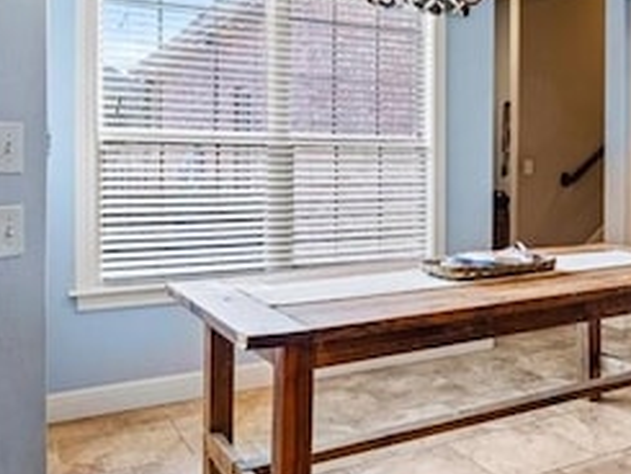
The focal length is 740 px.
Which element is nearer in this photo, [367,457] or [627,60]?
[367,457]

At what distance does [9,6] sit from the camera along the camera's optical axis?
6.40 feet

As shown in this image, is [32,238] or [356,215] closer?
[32,238]

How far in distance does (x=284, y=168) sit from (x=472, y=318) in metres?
2.18

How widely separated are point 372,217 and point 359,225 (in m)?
0.09

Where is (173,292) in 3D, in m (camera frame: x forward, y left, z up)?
(2.61, 0.44, -0.18)

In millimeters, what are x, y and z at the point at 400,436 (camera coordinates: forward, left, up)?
(2604, -316, -698)

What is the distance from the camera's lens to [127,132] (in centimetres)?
385

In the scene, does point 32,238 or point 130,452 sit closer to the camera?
point 32,238

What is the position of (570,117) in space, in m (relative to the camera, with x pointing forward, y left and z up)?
(6.95, -2.55, 1.19)

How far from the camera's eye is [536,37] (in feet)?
22.2

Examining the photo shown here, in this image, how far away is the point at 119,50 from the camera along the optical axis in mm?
3815

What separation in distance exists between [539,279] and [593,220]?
16.0ft

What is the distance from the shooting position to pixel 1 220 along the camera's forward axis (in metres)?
1.98

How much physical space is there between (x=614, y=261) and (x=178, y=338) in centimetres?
222

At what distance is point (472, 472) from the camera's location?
9.46ft

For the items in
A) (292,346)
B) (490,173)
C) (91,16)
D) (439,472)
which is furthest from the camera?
(490,173)

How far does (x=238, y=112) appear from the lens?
13.3ft

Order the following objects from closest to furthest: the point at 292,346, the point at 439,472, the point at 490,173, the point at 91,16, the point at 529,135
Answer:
the point at 292,346, the point at 439,472, the point at 91,16, the point at 490,173, the point at 529,135

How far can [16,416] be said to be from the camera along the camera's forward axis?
6.67 ft

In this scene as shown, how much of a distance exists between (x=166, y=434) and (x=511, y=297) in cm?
193

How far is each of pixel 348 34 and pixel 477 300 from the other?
2.40 meters

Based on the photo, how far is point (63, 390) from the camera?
12.6 feet
